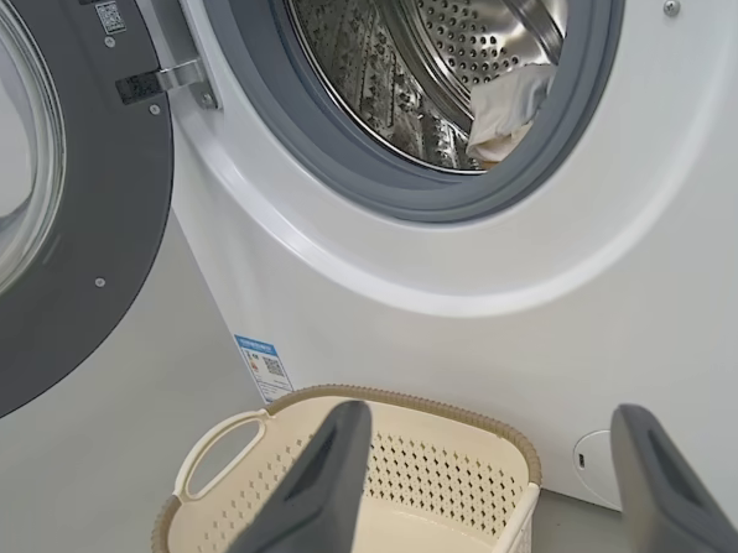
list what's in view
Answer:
A front-load washing machine with a pale cloth in its drum, a cream laundry basket, and two dark gripper fingers.
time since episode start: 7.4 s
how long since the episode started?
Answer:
It's been 7.4 s since the episode started.
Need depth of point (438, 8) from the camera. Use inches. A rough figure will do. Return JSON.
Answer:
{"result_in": 26}
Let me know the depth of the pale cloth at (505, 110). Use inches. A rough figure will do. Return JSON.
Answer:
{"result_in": 20}
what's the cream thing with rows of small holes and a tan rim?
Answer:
a laundry basket
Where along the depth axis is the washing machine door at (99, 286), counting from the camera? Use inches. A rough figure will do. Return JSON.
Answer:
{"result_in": 20}
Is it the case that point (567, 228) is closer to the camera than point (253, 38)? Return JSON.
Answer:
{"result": true}
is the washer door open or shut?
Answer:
open
